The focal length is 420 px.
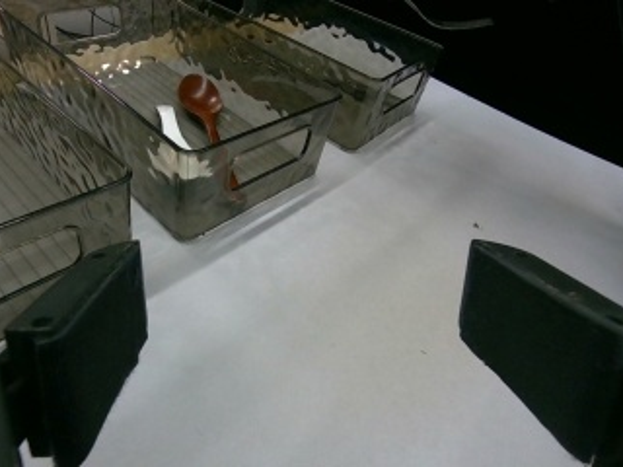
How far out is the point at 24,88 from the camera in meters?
0.257

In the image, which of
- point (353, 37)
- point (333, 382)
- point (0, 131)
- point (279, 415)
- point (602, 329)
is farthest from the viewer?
point (353, 37)

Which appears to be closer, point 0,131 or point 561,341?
point 561,341

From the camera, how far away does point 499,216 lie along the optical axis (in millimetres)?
402

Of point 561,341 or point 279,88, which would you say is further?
point 279,88

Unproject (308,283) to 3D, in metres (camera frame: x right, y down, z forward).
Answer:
(-0.003, 0.034, 0.289)

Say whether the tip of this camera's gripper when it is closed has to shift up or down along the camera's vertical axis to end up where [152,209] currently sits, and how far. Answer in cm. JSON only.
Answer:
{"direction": "up", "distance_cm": 2.5}

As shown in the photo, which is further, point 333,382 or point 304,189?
point 304,189

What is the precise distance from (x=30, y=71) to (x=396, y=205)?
32.9cm

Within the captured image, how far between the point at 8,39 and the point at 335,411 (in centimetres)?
38.5

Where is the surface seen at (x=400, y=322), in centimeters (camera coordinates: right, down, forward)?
(5.8, 5.8, 28.5)

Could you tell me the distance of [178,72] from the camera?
0.449 meters

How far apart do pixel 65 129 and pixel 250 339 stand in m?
0.169

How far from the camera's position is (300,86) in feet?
1.155

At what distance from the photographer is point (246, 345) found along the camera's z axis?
9.60 inches

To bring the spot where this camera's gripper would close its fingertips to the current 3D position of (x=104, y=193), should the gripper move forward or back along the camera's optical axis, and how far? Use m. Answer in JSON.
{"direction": "forward", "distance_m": 0.086}

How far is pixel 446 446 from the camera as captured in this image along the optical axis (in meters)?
0.233

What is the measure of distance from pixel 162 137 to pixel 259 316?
123mm

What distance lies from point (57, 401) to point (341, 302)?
0.758 ft

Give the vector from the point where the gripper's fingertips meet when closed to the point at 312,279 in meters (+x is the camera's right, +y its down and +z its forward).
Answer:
(0.002, 0.024, 0.178)

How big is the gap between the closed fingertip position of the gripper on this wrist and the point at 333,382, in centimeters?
15.0

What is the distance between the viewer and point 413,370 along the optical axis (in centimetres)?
26.2

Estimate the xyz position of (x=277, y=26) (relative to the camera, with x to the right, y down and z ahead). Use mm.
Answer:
(-47, -281, 568)

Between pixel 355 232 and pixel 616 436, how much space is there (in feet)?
0.891

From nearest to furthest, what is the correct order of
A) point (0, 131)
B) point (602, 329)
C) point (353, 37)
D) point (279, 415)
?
point (602, 329), point (279, 415), point (0, 131), point (353, 37)

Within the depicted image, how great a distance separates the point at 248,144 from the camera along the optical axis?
10.59 inches

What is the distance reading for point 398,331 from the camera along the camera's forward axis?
280 millimetres
